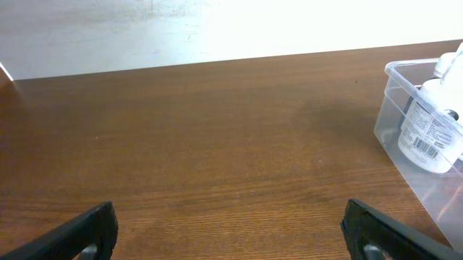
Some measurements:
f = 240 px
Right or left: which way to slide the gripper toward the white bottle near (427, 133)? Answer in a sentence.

I'd say right.

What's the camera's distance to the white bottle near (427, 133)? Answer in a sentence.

It's about 0.237 m away.

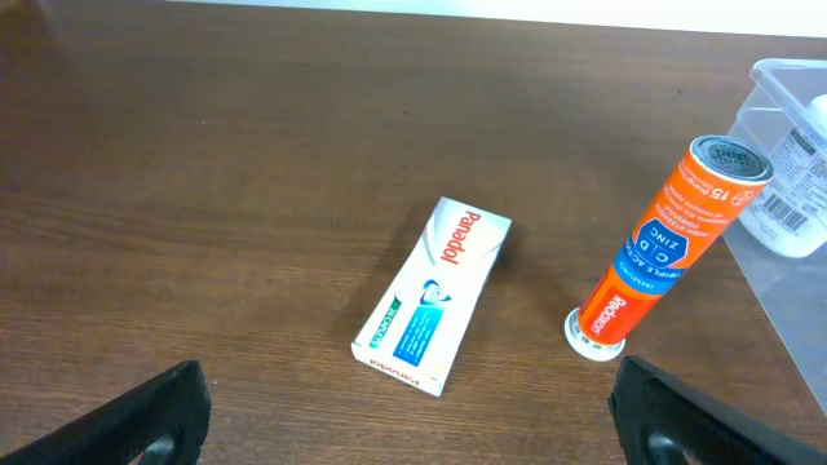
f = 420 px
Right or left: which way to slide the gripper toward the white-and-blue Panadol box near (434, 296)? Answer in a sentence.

I'd say right.

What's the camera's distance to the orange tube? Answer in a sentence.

It's about 0.173 m away.

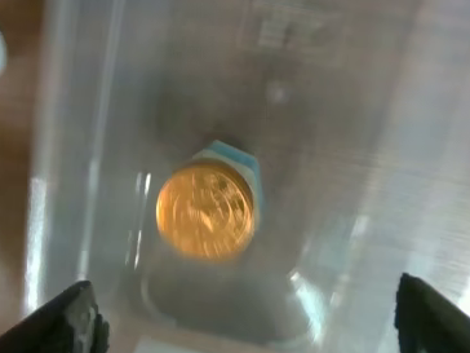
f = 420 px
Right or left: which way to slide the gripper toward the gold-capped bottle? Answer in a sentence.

I'd say left.

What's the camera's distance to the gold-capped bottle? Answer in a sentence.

It's about 0.166 m away.

